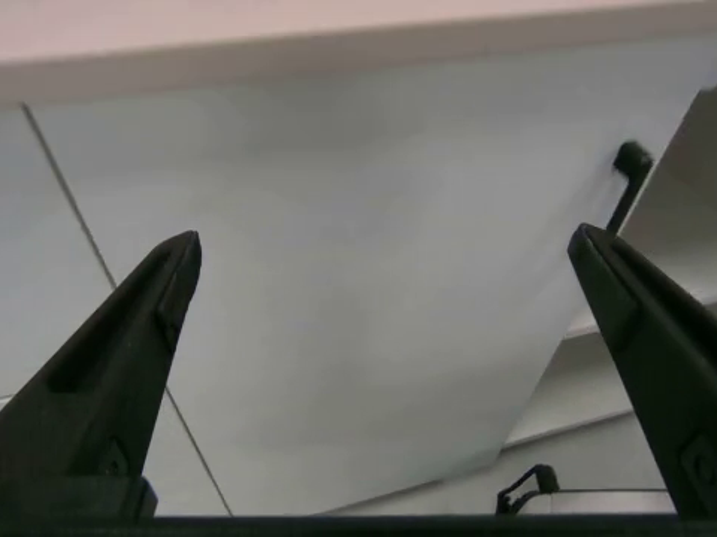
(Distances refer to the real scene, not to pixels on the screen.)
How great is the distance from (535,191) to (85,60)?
26.9cm

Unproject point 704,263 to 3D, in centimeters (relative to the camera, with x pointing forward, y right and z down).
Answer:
(61.7, 44.0, -0.7)

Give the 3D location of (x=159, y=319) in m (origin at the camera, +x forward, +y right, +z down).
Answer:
(0.098, -0.040, 0.010)

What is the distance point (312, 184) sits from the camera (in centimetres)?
27.2

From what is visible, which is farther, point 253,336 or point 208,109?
point 253,336

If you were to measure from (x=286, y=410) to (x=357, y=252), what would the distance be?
0.199 metres

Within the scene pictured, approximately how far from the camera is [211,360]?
1.192ft

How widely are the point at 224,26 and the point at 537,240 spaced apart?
26.8 centimetres

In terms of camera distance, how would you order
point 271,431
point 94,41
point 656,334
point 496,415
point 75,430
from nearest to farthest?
1. point 75,430
2. point 656,334
3. point 94,41
4. point 271,431
5. point 496,415

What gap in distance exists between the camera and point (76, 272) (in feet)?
0.893

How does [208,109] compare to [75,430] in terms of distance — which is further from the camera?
[208,109]

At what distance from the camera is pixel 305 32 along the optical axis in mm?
204

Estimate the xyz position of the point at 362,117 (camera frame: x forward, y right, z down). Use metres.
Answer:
(0.248, 0.002, -0.077)

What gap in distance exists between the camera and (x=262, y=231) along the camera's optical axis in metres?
0.287

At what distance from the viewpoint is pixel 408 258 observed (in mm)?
342

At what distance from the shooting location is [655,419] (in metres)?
0.094

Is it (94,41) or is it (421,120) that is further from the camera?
(421,120)

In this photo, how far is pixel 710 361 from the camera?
0.278 feet

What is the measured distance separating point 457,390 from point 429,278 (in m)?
0.200

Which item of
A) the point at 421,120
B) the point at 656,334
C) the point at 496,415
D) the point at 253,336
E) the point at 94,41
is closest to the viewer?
the point at 656,334

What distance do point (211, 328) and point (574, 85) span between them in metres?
0.275

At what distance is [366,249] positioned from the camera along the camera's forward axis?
323mm

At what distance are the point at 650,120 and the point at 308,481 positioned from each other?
1.647 ft
